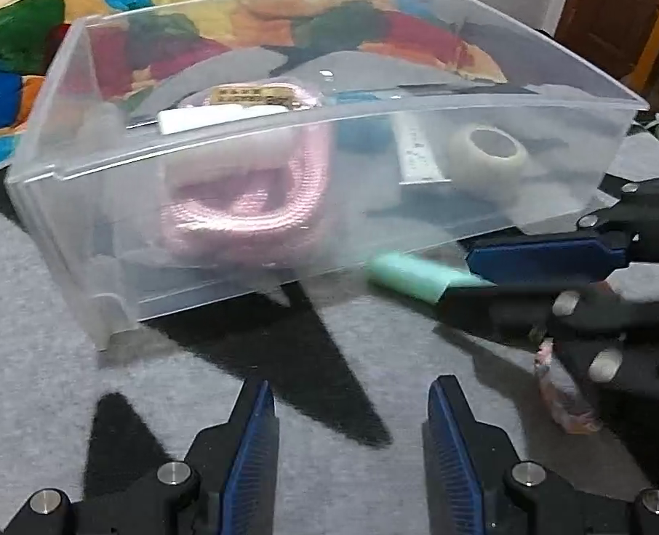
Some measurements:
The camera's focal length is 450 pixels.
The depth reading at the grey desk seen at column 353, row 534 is 110 millimetres.
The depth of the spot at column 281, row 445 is 128 millimetres.
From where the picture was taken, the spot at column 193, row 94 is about 220 millimetres away.
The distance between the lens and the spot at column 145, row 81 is 225 millimetres.
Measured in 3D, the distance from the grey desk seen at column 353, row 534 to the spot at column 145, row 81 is 243 millimetres.
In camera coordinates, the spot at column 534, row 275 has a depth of 150 millimetres.
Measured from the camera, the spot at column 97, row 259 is 121 millimetres away.
